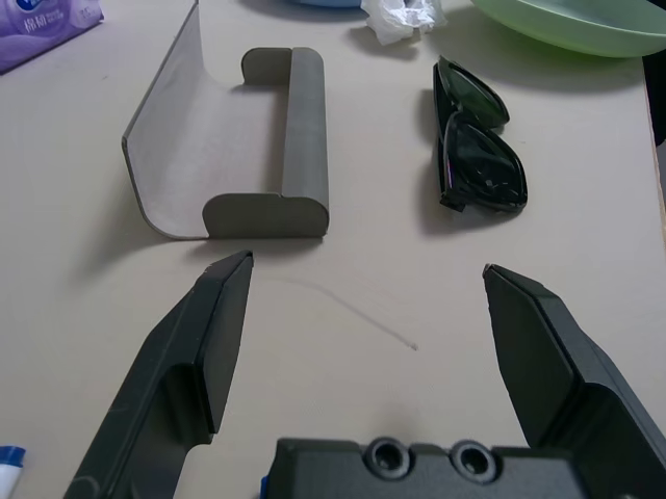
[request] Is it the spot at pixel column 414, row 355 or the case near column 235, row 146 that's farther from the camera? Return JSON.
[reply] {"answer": "case near column 235, row 146"}
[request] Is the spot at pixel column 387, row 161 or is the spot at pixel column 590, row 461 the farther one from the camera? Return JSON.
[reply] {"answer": "spot at pixel column 387, row 161"}
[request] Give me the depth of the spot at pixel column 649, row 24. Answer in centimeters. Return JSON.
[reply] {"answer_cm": 36.6}
